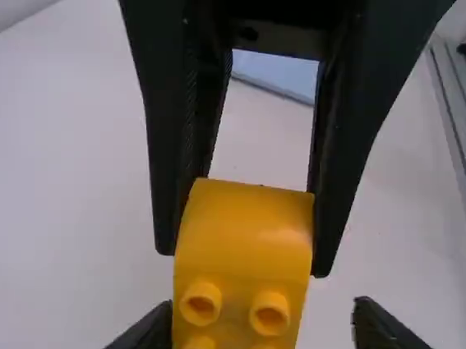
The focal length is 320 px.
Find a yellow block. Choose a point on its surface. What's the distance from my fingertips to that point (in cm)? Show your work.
Where the fingertips would meet: at (266, 316), depth ≈ 9.5 cm
Yellow block: at (244, 250), depth ≈ 7.3 cm
Forward = object depth - fingertip depth = 7.3 - 9.5 = -2.2 cm
Right of the fingertips ≈ -0.5 cm
Down from the fingertips ≈ -2.3 cm
Straight-line distance = √(forward² + right² + down²) = √((-2.2)² + (-0.5)² + (-2.3)²) = 3.2 cm
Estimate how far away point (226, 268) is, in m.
0.074
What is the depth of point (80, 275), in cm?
26.3
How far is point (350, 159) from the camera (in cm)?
6.9
